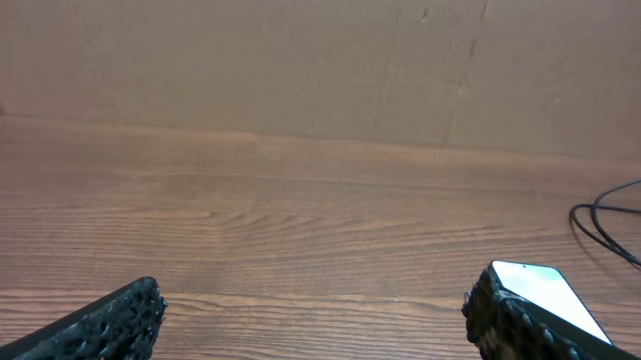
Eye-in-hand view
<question>Estimate how far the phone sits to the left or right of the gripper tips. [mm] Leave out the unit. Positive means right.</question>
<answer>222</answer>
<question>What depth does the camera see the phone at? [mm] Leave out the unit.</question>
<answer>334</answer>
